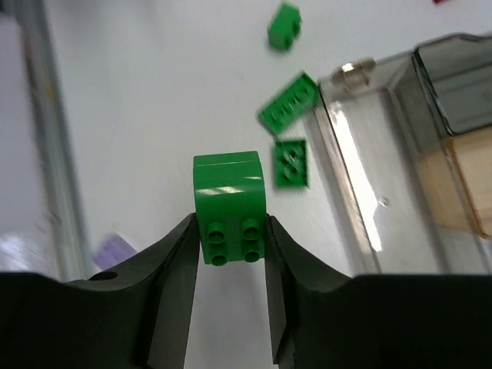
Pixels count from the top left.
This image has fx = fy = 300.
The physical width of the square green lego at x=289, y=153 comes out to 31 mm.
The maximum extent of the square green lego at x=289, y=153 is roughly 45 mm.
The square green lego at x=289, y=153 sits 293 mm from the camera.
